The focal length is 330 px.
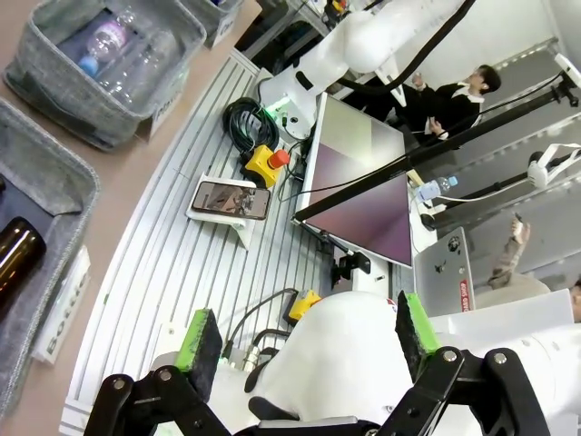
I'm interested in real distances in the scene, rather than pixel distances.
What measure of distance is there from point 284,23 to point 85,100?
1632 millimetres

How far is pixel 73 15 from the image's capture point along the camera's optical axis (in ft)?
1.109

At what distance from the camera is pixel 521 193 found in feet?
7.418

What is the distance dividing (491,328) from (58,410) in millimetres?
663

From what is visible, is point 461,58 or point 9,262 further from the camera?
point 461,58

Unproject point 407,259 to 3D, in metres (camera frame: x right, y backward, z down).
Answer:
(0.335, -0.904, 0.104)

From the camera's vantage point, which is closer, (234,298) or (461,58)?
(234,298)

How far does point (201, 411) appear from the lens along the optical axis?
0.080 metres

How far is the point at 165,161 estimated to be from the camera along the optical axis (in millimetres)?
615

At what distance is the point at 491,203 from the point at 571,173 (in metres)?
0.800

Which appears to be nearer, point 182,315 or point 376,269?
point 182,315

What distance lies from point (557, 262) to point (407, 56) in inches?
98.23

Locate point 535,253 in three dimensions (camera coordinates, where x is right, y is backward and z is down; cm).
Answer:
(187.6, -202.7, 23.5)

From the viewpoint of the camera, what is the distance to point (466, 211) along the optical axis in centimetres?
270.9

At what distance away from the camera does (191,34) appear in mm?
507

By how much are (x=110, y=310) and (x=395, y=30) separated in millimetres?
787

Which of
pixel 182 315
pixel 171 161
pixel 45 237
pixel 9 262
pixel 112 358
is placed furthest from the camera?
pixel 171 161

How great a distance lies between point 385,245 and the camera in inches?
34.91

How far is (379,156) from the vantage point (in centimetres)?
109.0

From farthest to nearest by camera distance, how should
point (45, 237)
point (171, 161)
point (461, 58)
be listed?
point (461, 58) > point (171, 161) > point (45, 237)

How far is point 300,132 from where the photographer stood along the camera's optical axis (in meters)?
0.955

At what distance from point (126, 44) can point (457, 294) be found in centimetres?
99.9

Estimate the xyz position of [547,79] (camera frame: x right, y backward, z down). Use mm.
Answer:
(2605, -2354, -1456)
